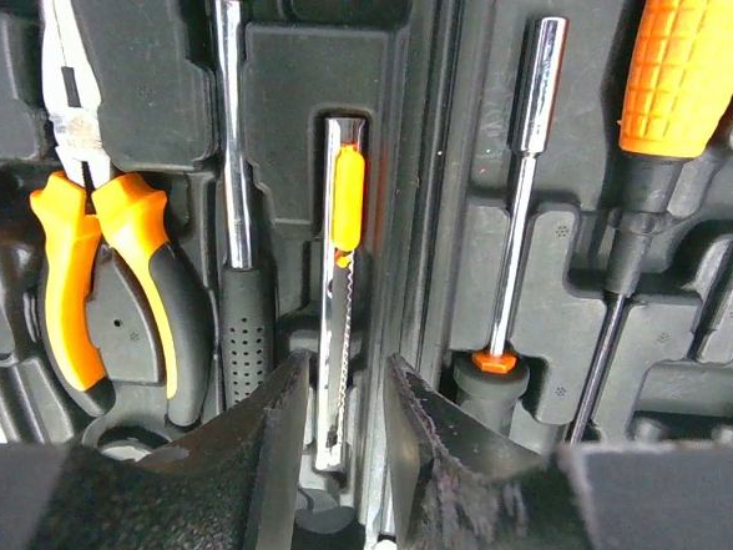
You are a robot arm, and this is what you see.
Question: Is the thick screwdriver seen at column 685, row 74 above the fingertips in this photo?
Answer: yes

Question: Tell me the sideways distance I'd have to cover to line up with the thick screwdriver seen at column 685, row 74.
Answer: 8.4 cm to the right

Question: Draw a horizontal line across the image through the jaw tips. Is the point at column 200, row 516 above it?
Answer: no

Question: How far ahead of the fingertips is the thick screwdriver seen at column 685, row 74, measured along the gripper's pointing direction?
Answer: about 3.9 cm

